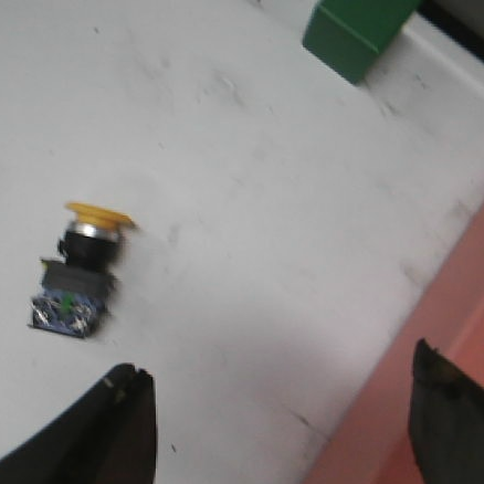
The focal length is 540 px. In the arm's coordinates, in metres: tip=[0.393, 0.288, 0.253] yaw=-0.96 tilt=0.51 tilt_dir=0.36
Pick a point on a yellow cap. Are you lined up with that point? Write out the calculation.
Yellow cap: at (90, 214)
Spot straight below the gripper: (232, 354)
Gap right in the image: about -0.080 m
Gap up in the image: about 0.081 m
Image right, in the arm's axes = (cos(yaw), sin(yaw)) = (cos(-0.96), sin(-0.96)) = (0.574, -0.819)
Image up, in the arm's axes = (-sin(yaw), cos(yaw)) = (0.819, 0.574)
Move = gap right * image right + gap up * image up = -0.080 * (0.574, -0.819) + 0.081 * (0.819, 0.574) = (0.020, 0.112) m
Target = tip + move = (0.393, 0.288) + (0.020, 0.112) = (0.413, 0.400) m
Distance to move = sqrt(0.020^2 + 0.112^2) = 0.114 m
Lined up (within 0.02 m)? 0.114 >= 0.02, so no
